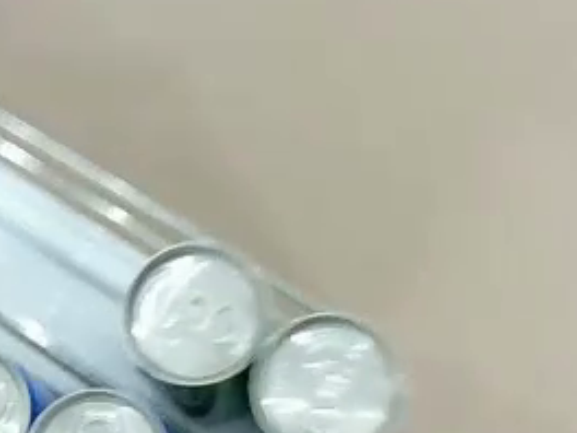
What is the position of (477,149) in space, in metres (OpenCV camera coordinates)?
(0.112, -0.041, 0.456)

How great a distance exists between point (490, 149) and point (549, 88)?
0.063 metres

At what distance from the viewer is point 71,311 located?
0.407m

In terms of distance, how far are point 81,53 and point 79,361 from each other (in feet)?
0.630

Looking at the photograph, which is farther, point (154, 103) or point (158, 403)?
point (154, 103)

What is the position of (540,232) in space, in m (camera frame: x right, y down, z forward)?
(0.146, 0.006, 0.441)

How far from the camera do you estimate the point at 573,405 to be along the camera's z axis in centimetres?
40.8

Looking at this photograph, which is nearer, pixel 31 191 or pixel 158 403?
pixel 158 403

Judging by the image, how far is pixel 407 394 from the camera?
406 millimetres

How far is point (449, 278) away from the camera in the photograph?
1.405 ft

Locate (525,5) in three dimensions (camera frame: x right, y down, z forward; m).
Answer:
(0.158, -0.140, 0.494)

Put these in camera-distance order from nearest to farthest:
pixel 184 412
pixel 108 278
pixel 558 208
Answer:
pixel 184 412 < pixel 108 278 < pixel 558 208

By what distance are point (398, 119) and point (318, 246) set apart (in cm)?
9.3

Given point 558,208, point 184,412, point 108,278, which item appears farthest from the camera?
point 558,208

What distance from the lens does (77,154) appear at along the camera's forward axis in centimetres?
44.3

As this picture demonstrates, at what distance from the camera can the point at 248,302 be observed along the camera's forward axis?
27.5 cm

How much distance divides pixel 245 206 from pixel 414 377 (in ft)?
0.428

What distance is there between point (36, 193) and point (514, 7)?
32.3cm

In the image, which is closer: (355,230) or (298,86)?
(355,230)

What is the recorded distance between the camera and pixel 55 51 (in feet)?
1.534

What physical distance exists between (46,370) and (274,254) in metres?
0.138

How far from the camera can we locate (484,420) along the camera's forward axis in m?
0.403

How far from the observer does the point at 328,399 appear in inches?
10.42
